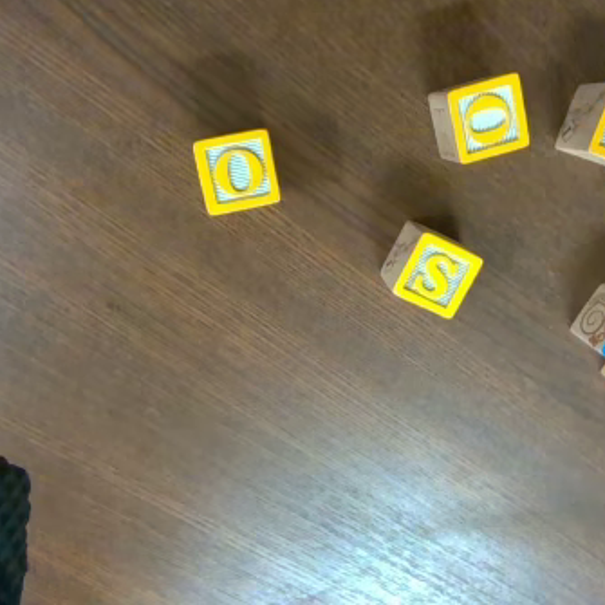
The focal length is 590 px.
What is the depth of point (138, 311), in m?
0.28
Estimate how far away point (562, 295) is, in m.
0.29
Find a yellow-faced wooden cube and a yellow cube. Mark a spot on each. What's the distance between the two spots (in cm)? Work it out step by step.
Yellow-faced wooden cube: pixel (232, 156), depth ≈ 23.4 cm
Yellow cube: pixel (477, 109), depth ≈ 23.7 cm
Offset in the image plane ≈ 10.1 cm
Depth offset = 23.7 − 23.4 = 0.3 cm
Distance = √(offset in the image plane² + depth offset²) = √(10.1² + 0.3²) = 10.1 cm
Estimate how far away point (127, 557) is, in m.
0.32
